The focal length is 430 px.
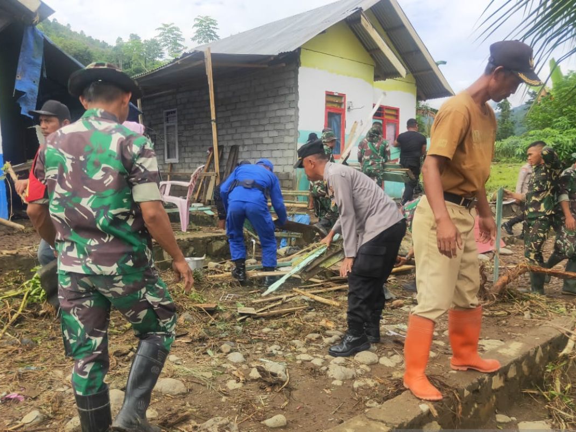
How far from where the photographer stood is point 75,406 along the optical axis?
2.58 metres

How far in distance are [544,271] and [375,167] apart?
4.61m

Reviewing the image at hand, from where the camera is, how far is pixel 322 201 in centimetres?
754

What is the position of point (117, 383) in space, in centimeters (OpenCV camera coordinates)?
(-110, 108, 282)

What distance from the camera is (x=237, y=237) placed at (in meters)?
5.47

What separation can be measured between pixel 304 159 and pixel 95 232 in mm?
1975

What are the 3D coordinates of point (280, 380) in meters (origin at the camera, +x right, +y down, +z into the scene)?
(-0.05, 1.10, 2.90)

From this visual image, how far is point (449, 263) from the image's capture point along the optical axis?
97.4 inches

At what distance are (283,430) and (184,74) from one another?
10.7 meters

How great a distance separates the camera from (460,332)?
2801 millimetres

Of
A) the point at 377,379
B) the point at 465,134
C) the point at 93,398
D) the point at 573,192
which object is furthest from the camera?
the point at 573,192

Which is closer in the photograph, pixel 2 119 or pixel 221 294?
pixel 221 294

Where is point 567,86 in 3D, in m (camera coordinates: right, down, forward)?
(1.15, -0.53, 1.77)

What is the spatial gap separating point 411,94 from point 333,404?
42.0 ft

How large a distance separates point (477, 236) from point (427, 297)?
291cm

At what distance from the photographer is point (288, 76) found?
10719mm

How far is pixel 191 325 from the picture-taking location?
399 cm

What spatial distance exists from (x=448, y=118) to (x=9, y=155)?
985 cm

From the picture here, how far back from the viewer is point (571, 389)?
328 cm

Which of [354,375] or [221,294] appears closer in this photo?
[354,375]

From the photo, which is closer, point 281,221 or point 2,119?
point 281,221

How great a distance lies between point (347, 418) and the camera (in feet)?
8.30

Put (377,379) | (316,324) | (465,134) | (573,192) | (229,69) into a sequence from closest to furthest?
1. (465,134)
2. (377,379)
3. (316,324)
4. (573,192)
5. (229,69)
